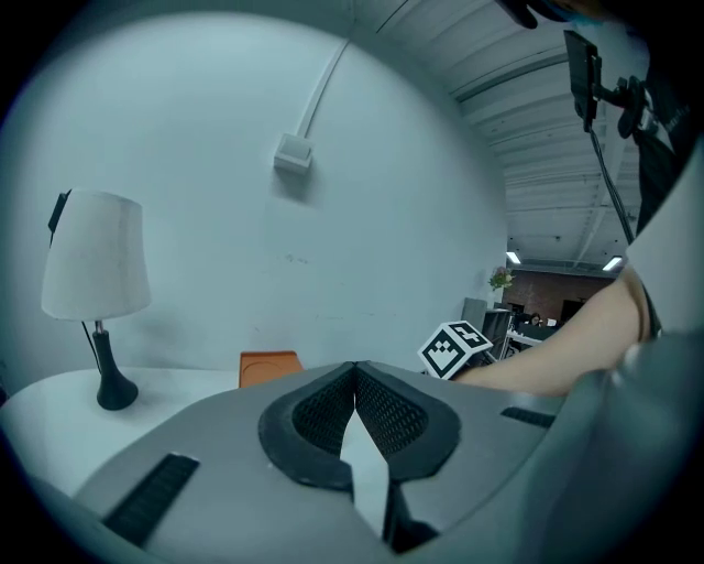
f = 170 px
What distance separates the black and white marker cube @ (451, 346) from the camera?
7.9 in.
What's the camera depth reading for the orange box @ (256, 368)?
11.8 in.
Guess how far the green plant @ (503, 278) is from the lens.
34.2 in.
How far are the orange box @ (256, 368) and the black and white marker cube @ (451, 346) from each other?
14.5 in.
